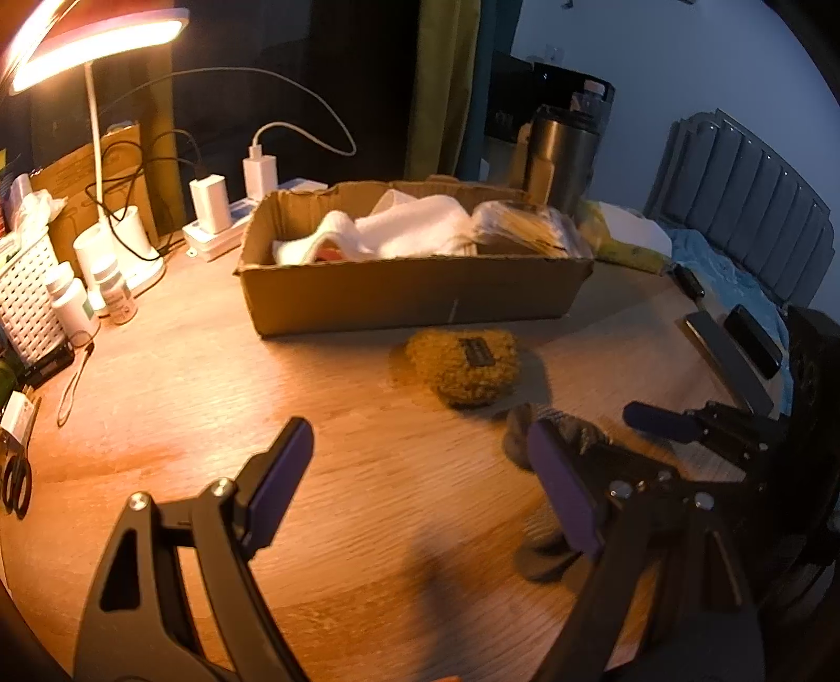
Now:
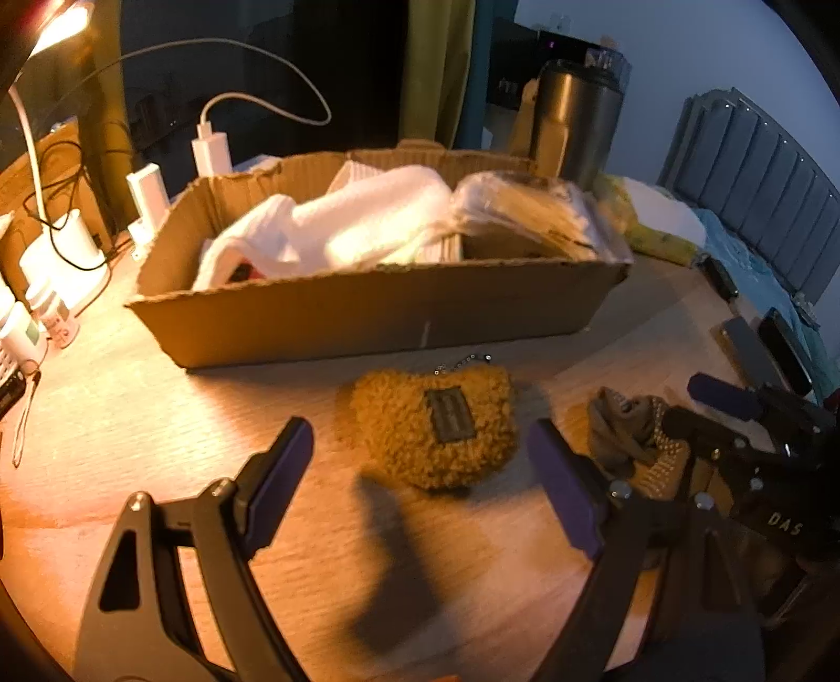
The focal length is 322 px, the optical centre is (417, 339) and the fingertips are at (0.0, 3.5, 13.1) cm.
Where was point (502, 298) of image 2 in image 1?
[506, 283]
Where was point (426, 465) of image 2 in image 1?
[463, 380]
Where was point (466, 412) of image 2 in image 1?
[487, 350]
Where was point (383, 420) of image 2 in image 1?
[433, 354]
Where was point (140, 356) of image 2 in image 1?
[214, 328]
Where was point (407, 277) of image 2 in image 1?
[449, 264]
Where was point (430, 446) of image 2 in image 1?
[466, 368]
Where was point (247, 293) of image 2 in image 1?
[343, 269]
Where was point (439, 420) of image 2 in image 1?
[470, 354]
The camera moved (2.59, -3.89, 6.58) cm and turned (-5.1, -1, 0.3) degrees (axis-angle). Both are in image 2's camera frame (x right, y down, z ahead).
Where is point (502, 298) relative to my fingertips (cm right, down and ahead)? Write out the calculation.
Same point in image 1: (506, 283)
Lens distortion: small
Corrected for the turn = (506, 283) rotated by (5.1, 1, -0.3) degrees = (514, 252)
Shift in y = 252 - 298 = -46 px
Pixels from centre = 252 - 339 = -87 px
Depth = (focal length * move down - pixels from centre * move ahead) / shift = (322 * (-3.89) - (-87) * 6.58) / (-46) = (-1252.58 - (-572.46)) / (-46) = -680.12 / (-46) = 14.8 cm
Right of the camera = (x - centre x) * depth / focal length = (502 - 417) * 14.8 / 322 = 3.9 cm
Down from the camera = (y - centre y) * depth / focal length = (298 - 339) * 14.8 / 322 = -1.9 cm
From the fingertips = (right, down, depth) - fingertips = (3.9, -1.9, 14.8) - (0.0, 3.5, 13.1) = (3.9, -5.4, 1.7) cm
Between the fingers? no
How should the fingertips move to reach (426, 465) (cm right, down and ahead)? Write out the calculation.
Same point in image 1: (463, 380)
Lens distortion: small
Corrected for the turn = (463, 380) rotated by (5.1, 1, -0.3) degrees = (469, 351)
Shift in y = 351 - 465 = -114 px
Pixels from centre = 351 - 339 = 12 px
Depth = (focal length * move down - pixels from centre * move ahead) / shift = (322 * (-3.89) - 12 * 6.58) / (-114) = (-1252.58 - 78.96) / (-114) = -1331.54 / (-114) = 11.7 cm
Right of the camera ~ 0.3 cm
Down from the camera ~ 4.8 cm
From the fingertips = (right, down, depth) - fingertips = (0.3, 4.8, 11.7) - (0.0, 3.5, 13.1) = (0.3, 1.3, -1.4) cm
Between the fingers? yes
